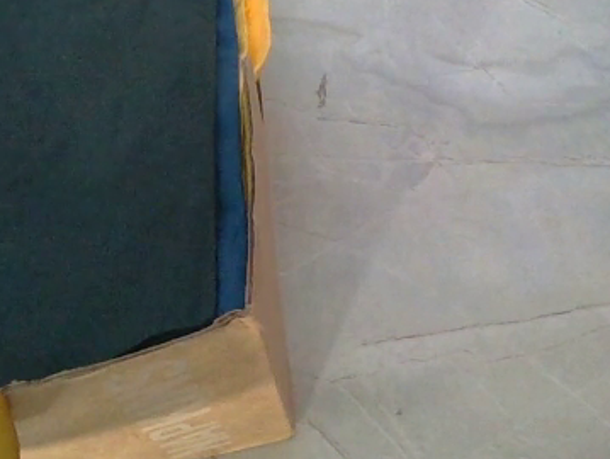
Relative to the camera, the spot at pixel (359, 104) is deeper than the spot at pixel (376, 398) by 50 millimeters.
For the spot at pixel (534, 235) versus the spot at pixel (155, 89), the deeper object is the spot at pixel (534, 235).
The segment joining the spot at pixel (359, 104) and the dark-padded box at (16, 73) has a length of 94 millimeters.
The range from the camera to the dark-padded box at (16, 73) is 152 millimeters.
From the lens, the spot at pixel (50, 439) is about 115 millimeters away.
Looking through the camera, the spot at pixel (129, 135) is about 133 millimeters away.
